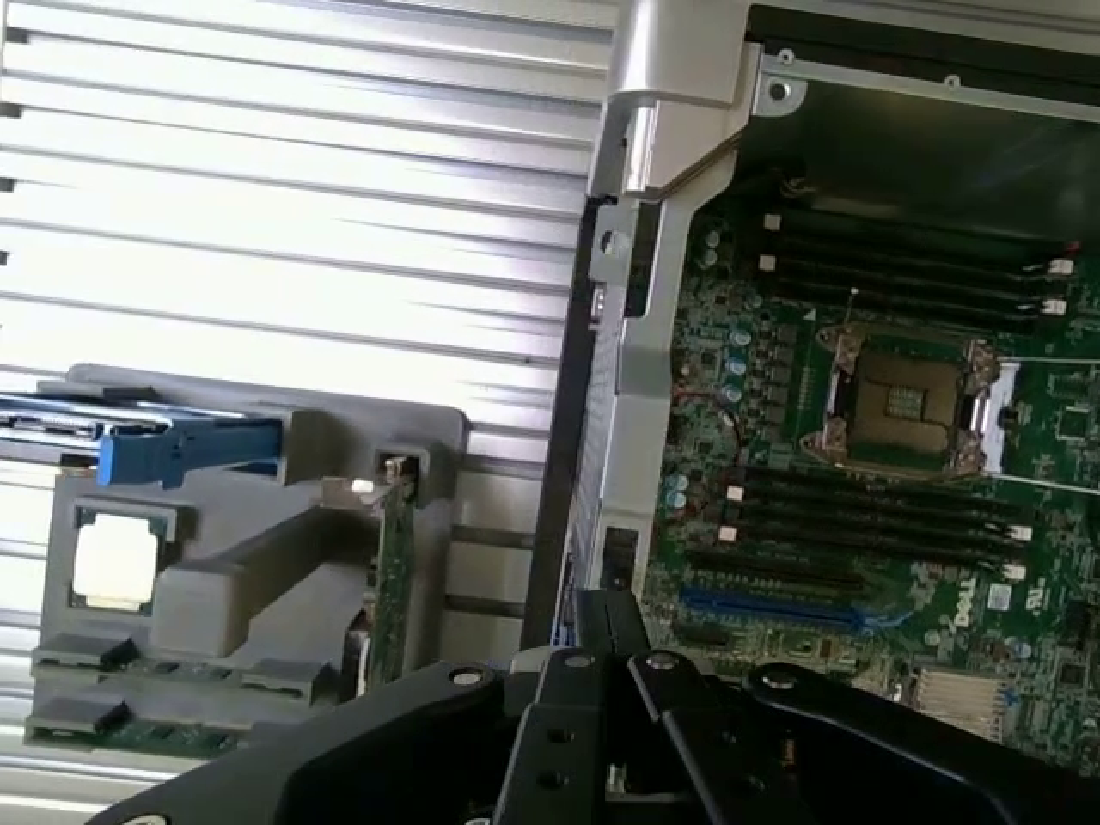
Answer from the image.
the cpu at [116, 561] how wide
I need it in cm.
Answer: 4 cm
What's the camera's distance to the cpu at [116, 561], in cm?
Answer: 35 cm
